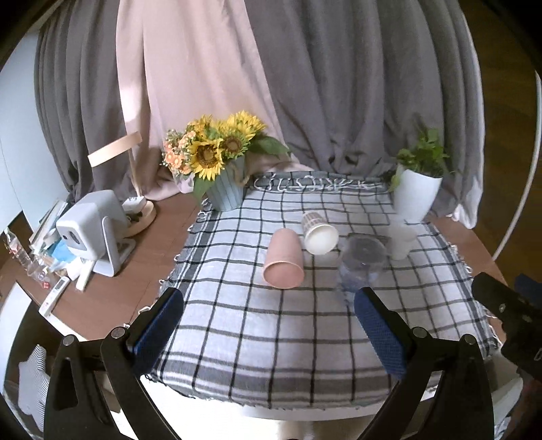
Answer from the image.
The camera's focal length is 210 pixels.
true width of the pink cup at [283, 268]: 0.067 meters
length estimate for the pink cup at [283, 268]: 0.122 meters
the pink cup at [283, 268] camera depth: 0.393 meters
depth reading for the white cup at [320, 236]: 0.426 meters
